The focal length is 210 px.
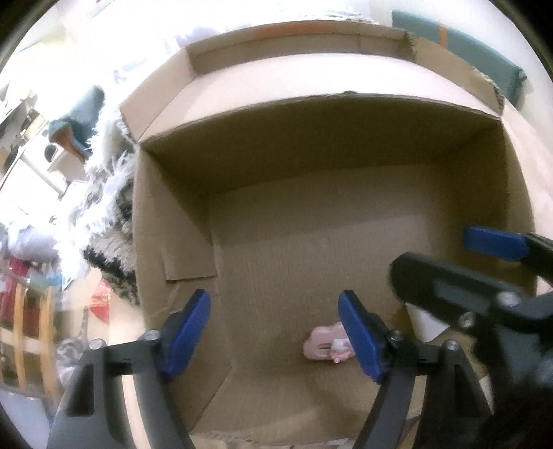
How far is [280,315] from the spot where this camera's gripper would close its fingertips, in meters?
0.06

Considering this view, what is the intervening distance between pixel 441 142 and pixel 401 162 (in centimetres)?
5.1

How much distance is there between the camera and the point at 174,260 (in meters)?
0.13

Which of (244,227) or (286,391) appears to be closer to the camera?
(286,391)

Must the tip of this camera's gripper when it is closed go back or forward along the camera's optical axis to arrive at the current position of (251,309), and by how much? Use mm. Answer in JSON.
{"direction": "forward", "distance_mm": 52}

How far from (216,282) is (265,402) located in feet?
0.37

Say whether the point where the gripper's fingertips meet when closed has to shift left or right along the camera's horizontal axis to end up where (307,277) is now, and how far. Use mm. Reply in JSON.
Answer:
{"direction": "right", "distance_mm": 29}

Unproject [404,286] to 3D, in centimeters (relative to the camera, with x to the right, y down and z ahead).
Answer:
(4.8, 1.9, 6.6)

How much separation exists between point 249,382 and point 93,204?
0.832 ft

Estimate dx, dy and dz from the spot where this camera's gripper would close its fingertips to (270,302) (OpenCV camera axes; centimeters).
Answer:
(-0.4, 2.5, 5.1)

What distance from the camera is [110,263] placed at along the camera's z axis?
0.16m

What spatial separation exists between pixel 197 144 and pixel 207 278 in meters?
0.11

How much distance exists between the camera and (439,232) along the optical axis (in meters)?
0.17

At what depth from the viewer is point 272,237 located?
18.9 cm

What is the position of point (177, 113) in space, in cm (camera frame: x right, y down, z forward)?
(-6.4, -8.0, 11.3)

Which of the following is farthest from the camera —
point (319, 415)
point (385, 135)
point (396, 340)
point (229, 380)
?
point (229, 380)

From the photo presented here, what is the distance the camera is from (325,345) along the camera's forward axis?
0.16 metres

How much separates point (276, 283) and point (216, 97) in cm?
15.4

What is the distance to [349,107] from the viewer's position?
0.317 feet

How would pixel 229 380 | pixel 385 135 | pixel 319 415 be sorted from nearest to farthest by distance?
1. pixel 319 415
2. pixel 385 135
3. pixel 229 380

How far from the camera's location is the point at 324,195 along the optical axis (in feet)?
0.61

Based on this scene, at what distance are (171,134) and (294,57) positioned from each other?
0.15 m

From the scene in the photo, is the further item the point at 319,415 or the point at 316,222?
the point at 316,222

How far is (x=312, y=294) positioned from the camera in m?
0.18

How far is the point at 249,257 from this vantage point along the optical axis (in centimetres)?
18.9

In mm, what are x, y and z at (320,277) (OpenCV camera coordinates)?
(39, 37, 179)

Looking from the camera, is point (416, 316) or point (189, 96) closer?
point (189, 96)
